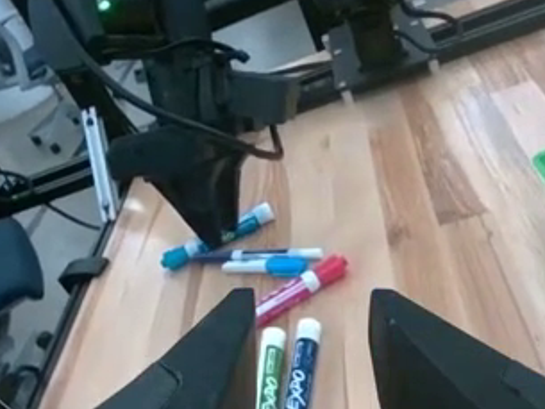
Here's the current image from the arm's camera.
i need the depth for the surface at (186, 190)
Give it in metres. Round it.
0.43 metres.
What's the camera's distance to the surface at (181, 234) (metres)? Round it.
0.62 metres.
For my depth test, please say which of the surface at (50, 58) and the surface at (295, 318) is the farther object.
The surface at (295, 318).
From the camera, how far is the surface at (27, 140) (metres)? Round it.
3.71 metres.
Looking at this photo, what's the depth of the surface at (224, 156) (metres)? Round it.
0.42 metres.
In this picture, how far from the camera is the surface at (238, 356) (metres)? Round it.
0.08 metres.
